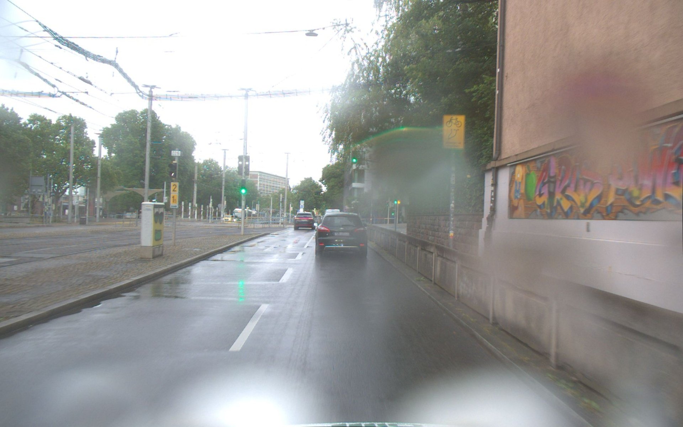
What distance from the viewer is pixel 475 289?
8.74m

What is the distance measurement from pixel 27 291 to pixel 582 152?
9.63 metres

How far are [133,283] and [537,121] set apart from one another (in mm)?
8935

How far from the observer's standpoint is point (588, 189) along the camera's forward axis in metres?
9.42

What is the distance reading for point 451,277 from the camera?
34.3ft

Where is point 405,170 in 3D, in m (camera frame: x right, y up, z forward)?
(3.23, 2.08, 31.67)

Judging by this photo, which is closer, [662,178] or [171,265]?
[662,178]

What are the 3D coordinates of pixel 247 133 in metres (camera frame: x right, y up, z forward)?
(-8.65, 6.31, 49.63)

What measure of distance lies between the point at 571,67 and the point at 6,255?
15.4 m

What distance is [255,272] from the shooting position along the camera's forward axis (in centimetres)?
1475

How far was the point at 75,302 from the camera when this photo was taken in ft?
29.2

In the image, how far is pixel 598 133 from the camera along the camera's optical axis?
29.7 ft

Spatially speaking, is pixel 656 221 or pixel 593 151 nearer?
pixel 656 221

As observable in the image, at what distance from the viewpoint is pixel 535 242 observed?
38.4 feet

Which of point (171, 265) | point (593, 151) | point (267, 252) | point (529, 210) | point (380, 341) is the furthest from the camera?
point (267, 252)

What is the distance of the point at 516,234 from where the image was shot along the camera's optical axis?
42.1 feet

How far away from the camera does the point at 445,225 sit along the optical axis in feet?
72.9

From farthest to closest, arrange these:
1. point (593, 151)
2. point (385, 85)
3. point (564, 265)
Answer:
point (385, 85) → point (564, 265) → point (593, 151)

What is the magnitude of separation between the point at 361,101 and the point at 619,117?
24.6 metres

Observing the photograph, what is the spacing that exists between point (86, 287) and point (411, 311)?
235 inches

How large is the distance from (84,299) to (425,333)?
5.54m

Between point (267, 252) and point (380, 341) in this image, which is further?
point (267, 252)

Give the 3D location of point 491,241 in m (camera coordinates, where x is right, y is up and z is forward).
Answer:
(3.65, -0.76, 14.58)
